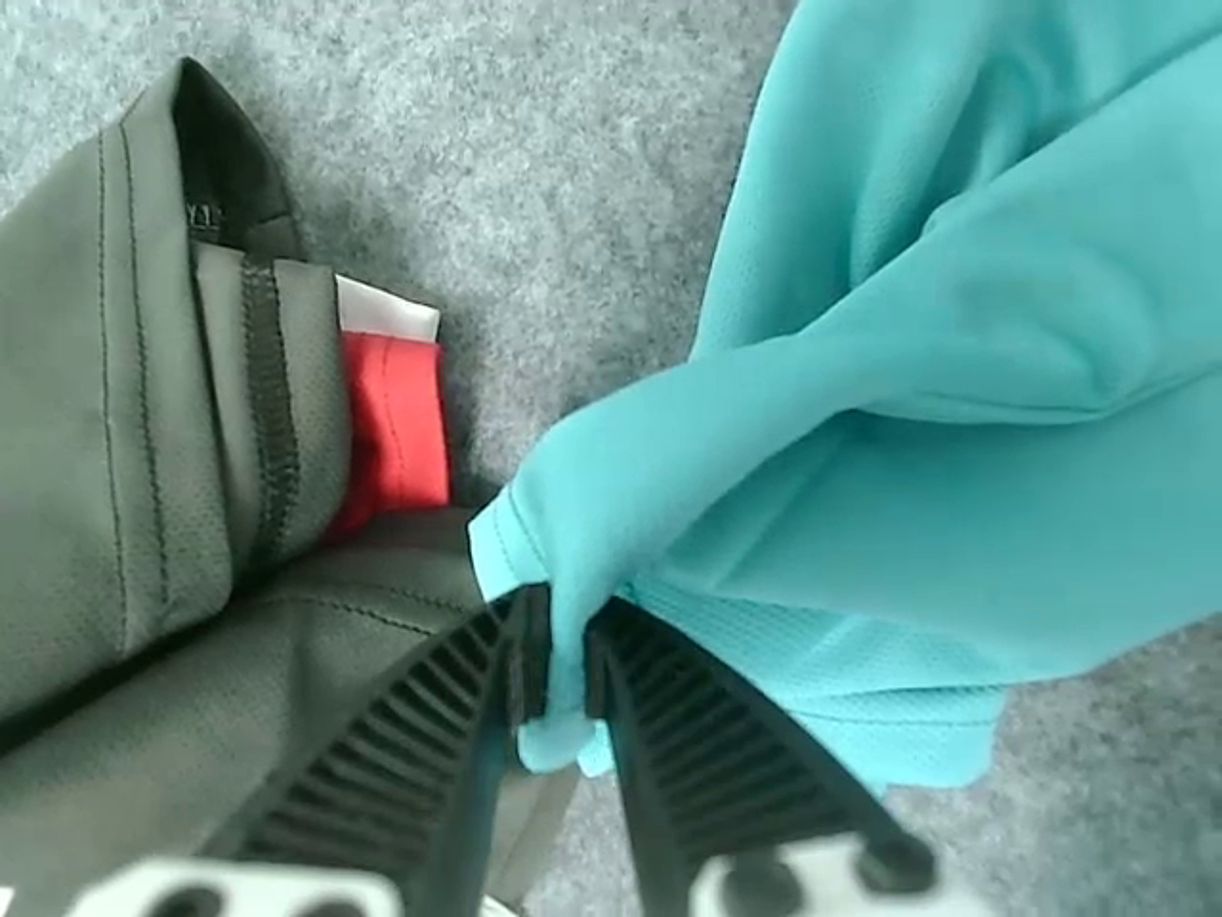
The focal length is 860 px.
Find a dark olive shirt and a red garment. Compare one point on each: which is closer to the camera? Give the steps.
Dark olive shirt: pixel (134, 438), depth ≈ 15.6 cm
Red garment: pixel (390, 430), depth ≈ 18.1 cm
Depths: 15.6 < 18.1
Answer: dark olive shirt
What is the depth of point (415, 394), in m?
0.179
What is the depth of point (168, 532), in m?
0.149
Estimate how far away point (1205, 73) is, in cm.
13.8
